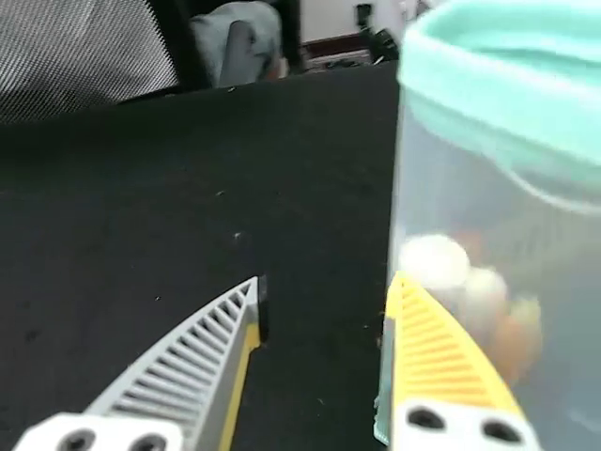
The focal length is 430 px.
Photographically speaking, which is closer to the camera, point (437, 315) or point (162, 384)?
point (162, 384)

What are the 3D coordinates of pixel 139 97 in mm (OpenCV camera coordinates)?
(-196, -159, 557)

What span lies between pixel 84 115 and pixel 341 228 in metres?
0.273

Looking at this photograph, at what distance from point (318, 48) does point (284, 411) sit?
68.65 inches

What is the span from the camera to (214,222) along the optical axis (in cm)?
32.3

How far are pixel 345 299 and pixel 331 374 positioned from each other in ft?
0.164

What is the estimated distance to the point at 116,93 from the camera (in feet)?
1.776

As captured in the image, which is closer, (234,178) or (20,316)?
(20,316)

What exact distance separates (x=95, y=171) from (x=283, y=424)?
0.254 metres

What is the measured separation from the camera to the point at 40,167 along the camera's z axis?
36.5 cm

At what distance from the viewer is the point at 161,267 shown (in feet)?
0.983

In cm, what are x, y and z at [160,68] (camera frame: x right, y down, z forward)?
(-16.0, -18.7, 52.9)

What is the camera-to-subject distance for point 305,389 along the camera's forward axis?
245 mm

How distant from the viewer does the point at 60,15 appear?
1.452 feet

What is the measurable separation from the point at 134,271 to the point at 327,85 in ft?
0.840

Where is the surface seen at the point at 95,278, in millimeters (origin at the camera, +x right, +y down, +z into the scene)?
(-134, 41, 296)

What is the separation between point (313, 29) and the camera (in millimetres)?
1753

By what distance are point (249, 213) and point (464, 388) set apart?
0.838ft

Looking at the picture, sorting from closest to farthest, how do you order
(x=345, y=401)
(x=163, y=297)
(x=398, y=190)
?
(x=345, y=401) < (x=163, y=297) < (x=398, y=190)

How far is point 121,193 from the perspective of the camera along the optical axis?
0.344 m

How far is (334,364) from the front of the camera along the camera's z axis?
25.3 centimetres

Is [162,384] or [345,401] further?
[345,401]

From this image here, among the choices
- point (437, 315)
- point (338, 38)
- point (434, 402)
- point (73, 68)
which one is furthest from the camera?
point (338, 38)
